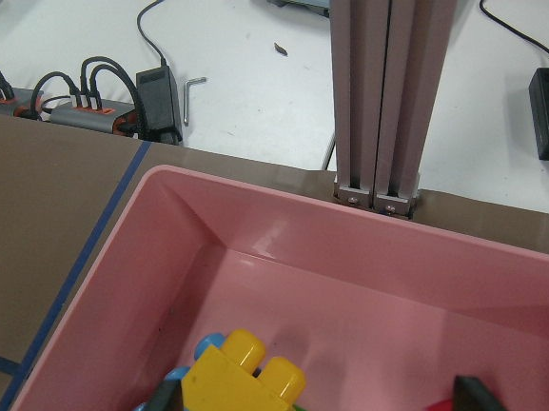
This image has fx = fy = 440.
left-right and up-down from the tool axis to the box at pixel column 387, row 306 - 6.7 centimeters right, 2.2 centimeters down
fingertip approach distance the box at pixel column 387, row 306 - 17.6 centimeters
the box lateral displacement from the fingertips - 6.7 centimeters right
